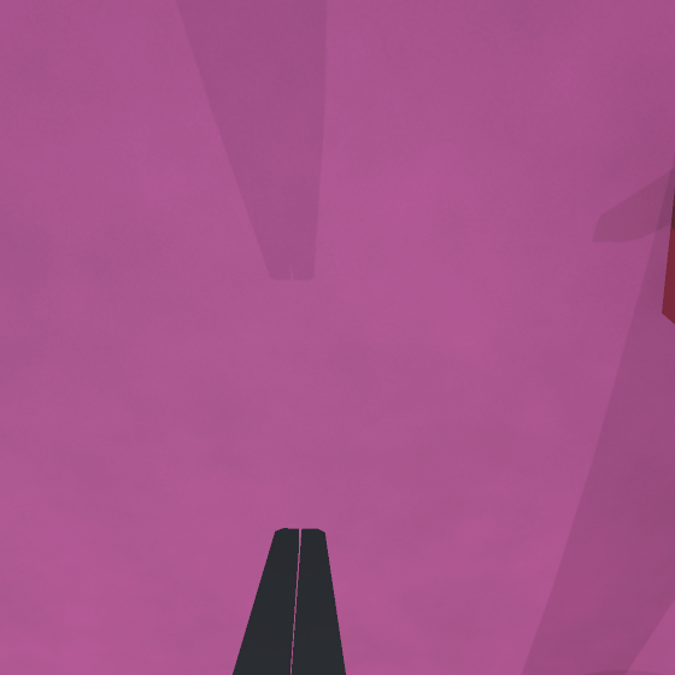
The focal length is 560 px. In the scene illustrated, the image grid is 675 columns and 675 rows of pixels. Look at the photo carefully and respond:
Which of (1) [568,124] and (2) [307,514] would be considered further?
(2) [307,514]

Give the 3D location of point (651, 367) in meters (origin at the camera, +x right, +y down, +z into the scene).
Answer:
(0.102, 0.010, 0.182)

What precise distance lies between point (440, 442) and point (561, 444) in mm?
43

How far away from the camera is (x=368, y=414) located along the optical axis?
0.19 meters

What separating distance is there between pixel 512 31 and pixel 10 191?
0.440ft

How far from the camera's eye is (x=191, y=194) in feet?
0.50

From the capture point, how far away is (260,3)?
130mm

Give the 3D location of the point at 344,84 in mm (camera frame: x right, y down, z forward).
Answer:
(2, -62, 139)

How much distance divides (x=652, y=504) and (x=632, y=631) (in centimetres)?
8.0

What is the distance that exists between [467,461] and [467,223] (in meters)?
0.09

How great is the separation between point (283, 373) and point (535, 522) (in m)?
0.12

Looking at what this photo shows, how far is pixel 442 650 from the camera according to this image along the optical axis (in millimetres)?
256

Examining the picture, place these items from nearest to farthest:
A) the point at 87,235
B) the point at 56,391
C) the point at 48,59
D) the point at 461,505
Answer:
1. the point at 48,59
2. the point at 87,235
3. the point at 56,391
4. the point at 461,505

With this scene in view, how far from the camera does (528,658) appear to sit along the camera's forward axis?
261mm

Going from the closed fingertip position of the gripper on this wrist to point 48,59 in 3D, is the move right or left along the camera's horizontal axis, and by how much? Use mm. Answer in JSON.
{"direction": "left", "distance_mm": 60}

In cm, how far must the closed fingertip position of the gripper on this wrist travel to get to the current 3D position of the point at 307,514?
7.7

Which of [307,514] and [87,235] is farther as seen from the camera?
[307,514]

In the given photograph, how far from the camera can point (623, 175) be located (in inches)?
5.95

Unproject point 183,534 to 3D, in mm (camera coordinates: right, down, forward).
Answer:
(-59, 76, 215)

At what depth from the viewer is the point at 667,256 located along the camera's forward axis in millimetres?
163

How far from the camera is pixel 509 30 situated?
134 mm

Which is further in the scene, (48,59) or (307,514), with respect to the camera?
(307,514)

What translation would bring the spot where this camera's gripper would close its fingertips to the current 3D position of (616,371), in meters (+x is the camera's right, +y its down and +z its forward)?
(0.100, -0.037, 0.046)

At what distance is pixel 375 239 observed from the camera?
158 mm

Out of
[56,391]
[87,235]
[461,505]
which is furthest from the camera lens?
[461,505]

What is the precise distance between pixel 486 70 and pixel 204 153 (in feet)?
0.24
